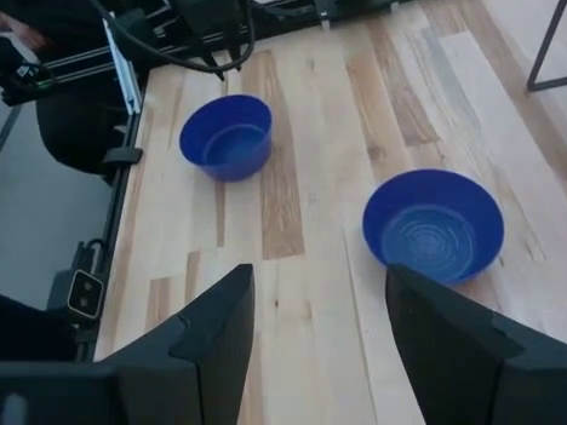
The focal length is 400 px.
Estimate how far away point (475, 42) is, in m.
0.518
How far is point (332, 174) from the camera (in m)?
0.454
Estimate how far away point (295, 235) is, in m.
0.421
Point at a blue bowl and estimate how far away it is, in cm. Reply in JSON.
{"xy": [433, 223], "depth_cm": 38.8}
